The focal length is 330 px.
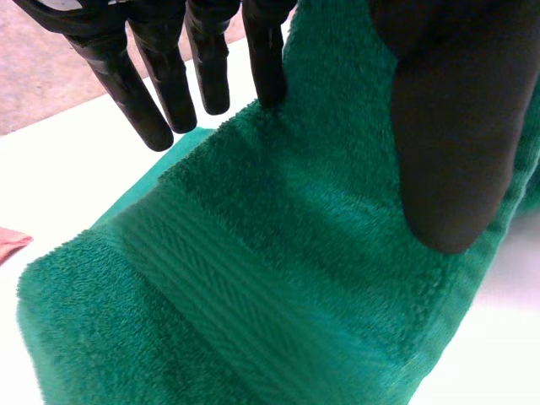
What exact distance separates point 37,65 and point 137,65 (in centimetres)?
16.3

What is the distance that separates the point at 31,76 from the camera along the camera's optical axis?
21.62 inches

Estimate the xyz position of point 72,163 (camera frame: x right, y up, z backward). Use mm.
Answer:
(-228, 48, -379)

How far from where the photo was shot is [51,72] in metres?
0.561

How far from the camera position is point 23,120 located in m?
0.567

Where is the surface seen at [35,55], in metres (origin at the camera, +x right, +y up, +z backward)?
(-0.387, 0.247, -0.541)

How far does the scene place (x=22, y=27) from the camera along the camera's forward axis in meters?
0.519

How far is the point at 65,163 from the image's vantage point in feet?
1.259

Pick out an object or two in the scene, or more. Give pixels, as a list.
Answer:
- flat herringbone band (211,295)
- towel (254,278)

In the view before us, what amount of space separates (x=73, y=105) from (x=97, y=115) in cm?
13.3

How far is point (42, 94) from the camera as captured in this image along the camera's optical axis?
567mm

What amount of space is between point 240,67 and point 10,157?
36.0cm

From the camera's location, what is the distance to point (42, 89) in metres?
0.564

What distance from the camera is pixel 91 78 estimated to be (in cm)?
59.8
